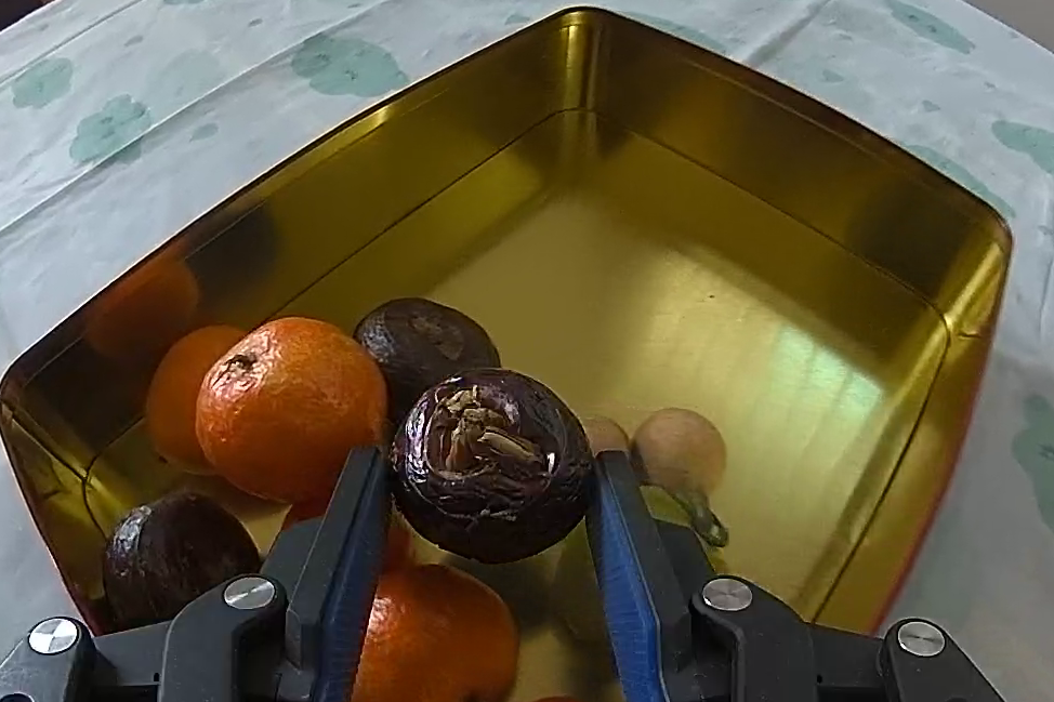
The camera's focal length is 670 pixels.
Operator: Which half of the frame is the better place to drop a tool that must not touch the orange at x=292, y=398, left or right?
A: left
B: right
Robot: B
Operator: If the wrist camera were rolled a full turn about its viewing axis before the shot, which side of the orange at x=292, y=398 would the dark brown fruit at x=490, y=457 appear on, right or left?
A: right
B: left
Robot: A
